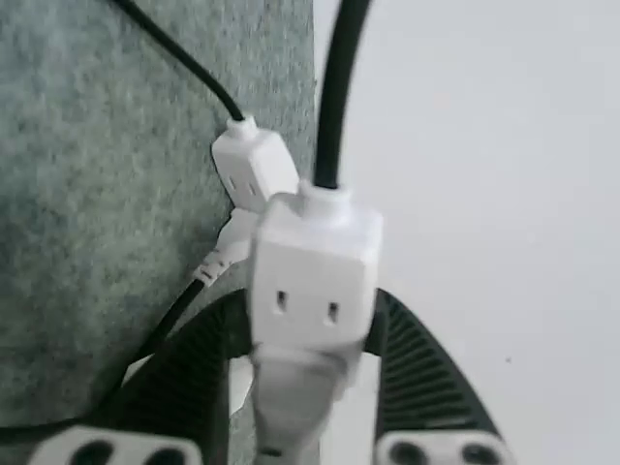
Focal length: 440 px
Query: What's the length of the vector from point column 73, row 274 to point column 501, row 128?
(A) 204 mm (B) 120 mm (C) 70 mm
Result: A
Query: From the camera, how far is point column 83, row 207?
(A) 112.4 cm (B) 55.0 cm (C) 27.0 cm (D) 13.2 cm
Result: D
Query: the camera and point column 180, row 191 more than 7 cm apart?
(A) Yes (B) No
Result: A
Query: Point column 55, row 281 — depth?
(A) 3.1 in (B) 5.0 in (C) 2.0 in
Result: B
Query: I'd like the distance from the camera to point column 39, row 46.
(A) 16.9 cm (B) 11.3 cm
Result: B
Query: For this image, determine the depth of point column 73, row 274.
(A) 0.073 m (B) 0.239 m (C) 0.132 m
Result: C
